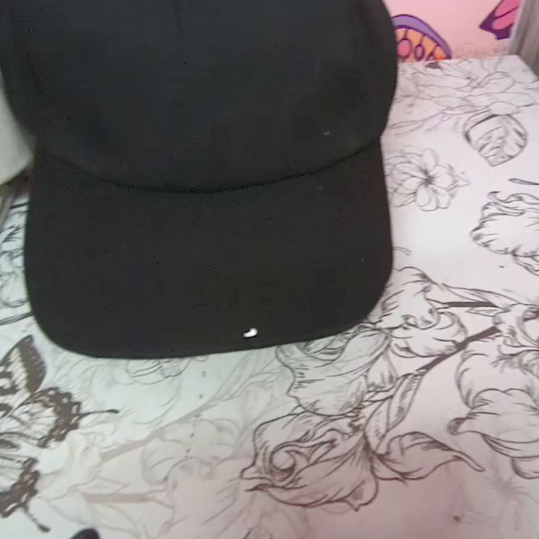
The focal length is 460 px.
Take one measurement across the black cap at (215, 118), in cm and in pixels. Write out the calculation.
Actual span: about 17.4 cm
Edges: (31, 132), (390, 105)
Span in the image = sqrt((390 - 31)^2 + (132 - 105)^2) = 360 px
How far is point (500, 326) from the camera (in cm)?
22.4
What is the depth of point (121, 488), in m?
0.173
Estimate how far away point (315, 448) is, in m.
0.184
